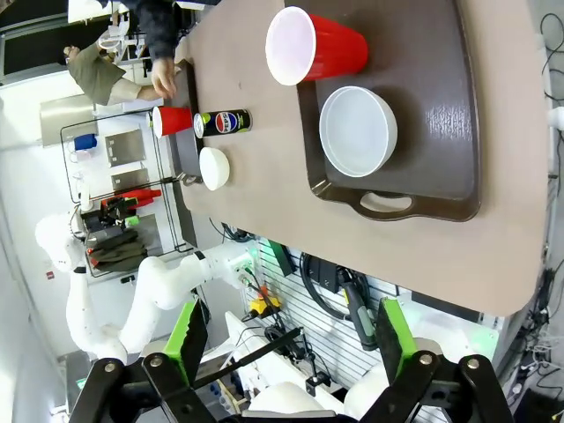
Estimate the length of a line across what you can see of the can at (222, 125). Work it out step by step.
Real size: about 4.8 cm
Opposite edges: (221, 111), (224, 134)
Apparent size = sqrt((224 - 221)^2 + (134 - 111)^2) = 23 px
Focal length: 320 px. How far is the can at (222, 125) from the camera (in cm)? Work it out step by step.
Distance from the camera = focal length * real size / apparent size = 320 * 4.8 / 23 = 66.8 cm
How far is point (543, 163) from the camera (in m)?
0.24
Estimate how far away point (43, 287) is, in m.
3.41
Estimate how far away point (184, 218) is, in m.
4.52
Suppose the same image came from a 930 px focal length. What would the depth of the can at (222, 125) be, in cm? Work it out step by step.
Distance from the camera = focal length * real size / apparent size = 930 * 4.8 / 23 = 194.1 cm
